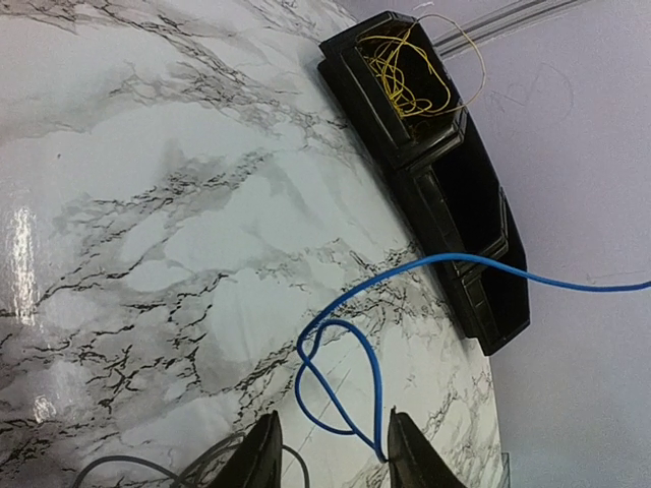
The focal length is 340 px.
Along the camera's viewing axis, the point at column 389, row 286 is 26.7 centimetres out.
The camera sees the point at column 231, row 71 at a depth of 18.8 centimetres.
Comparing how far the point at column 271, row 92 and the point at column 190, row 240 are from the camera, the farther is the point at column 271, row 92.
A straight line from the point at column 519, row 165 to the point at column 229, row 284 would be 49.1 centimetres long.
